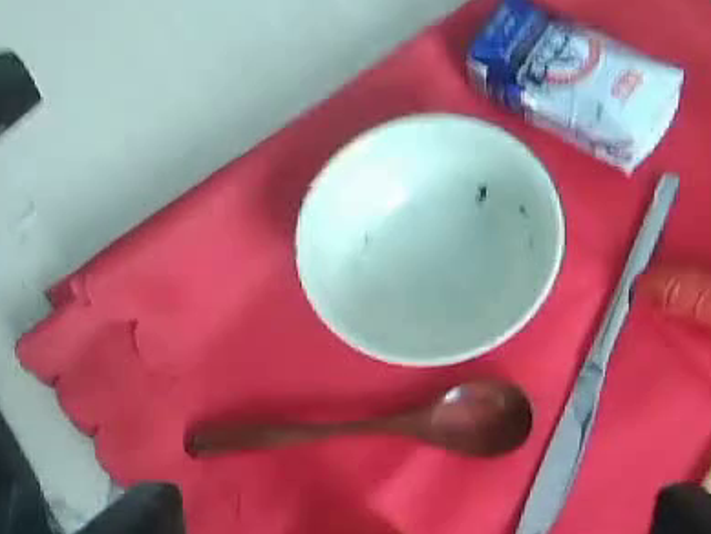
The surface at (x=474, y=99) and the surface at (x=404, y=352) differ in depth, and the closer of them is the surface at (x=404, y=352).
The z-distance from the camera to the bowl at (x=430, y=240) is 479 mm.
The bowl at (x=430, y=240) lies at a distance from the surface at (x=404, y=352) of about 83 mm.
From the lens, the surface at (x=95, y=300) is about 503 mm away.
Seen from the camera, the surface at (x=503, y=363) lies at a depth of 452 mm.
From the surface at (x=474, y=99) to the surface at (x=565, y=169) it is 65 mm.
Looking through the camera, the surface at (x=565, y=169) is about 479 mm away.
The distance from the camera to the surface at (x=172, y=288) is 498 mm.
